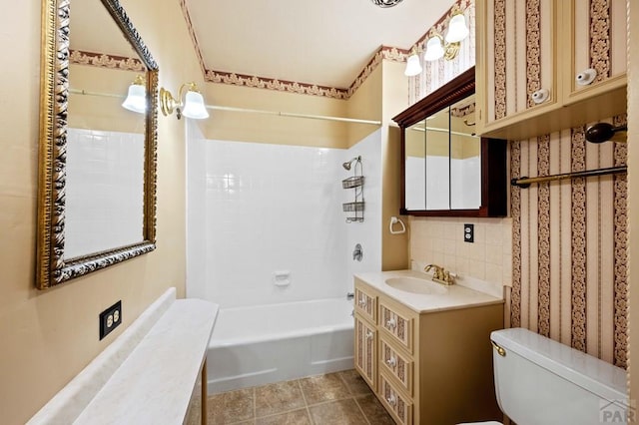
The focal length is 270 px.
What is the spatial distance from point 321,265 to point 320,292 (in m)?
0.30

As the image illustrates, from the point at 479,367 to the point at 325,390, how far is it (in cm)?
108

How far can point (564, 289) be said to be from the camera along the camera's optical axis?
1.22 metres

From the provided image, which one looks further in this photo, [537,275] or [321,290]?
[321,290]

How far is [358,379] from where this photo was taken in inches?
83.0

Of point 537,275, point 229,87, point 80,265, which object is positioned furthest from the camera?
point 229,87

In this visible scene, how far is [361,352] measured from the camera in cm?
198

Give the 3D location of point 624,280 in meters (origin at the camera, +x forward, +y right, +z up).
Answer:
(1.02, 1.16, -0.26)

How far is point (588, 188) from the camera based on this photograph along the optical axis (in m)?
1.12

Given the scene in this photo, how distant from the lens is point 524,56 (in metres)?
1.11

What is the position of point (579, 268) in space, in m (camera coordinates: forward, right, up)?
(1.16, 1.12, -0.24)

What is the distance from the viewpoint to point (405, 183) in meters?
2.18

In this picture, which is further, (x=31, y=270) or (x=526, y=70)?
(x=526, y=70)

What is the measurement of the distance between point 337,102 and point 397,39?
3.26 feet

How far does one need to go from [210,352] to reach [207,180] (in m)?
1.58

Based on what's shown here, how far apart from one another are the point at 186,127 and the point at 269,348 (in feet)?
5.90

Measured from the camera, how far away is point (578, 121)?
3.61 feet

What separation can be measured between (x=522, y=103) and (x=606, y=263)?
0.72m

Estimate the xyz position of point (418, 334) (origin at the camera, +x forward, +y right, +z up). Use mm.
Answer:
(1359, 502, -618)

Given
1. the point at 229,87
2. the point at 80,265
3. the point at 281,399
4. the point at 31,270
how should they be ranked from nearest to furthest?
the point at 31,270 < the point at 80,265 < the point at 281,399 < the point at 229,87

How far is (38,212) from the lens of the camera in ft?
2.06

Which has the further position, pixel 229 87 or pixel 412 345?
pixel 229 87

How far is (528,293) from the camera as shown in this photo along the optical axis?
1.37 m
